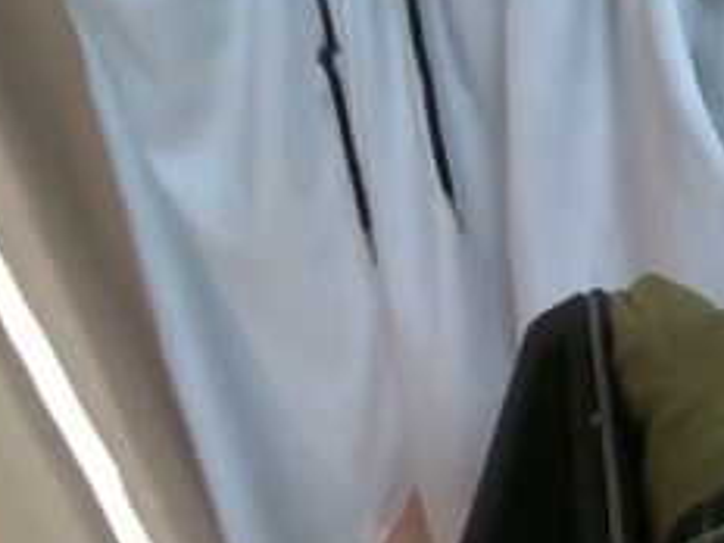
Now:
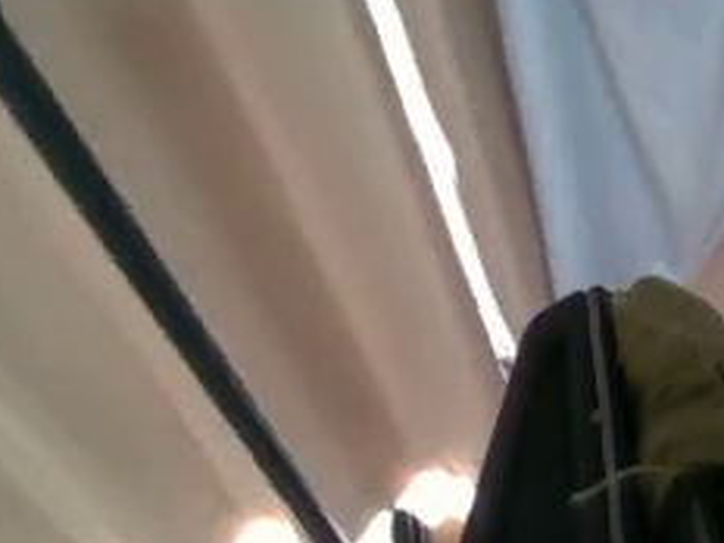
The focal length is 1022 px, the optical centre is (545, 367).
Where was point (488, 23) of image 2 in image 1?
[146, 345]
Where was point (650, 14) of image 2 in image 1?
[297, 349]
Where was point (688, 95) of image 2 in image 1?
[340, 414]
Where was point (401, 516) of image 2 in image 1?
out of view
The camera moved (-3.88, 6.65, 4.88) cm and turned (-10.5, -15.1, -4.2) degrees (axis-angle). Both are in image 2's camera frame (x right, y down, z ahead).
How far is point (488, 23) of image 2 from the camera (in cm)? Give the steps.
Match in image 1: (146, 345)
Lens distortion: small
Corrected for the turn = (146, 345) rotated by (10.5, 15.1, 4.2) degrees = (438, 143)
Shift in y = 143 − 23 = 120 px
Pixels from centre = 143 − 367 = -224 px
Depth = (focal length × move down − pixels from centre × move ahead) ÷ shift = (1022 × 6.65 − (-224) × 4.88) ÷ 120 = (6796.3 − (-1093.12)) ÷ 120 = 7889.42 ÷ 120 = 65.7 cm
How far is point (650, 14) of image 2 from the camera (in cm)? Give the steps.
Match in image 1: (297, 349)
Lens distortion: small
Corrected for the turn = (297, 349) rotated by (10.5, 15.1, 4.2) degrees = (578, 153)
Shift in y = 153 − 14 = 139 px
Pixels from centre = 153 − 367 = -214 px
Depth = (focal length × move down − pixels from centre × move ahead) ÷ shift = (1022 × 6.65 − (-214) × 4.88) ÷ 139 = (6796.3 − (-1044.32)) ÷ 139 = 7840.62 ÷ 139 = 56.4 cm
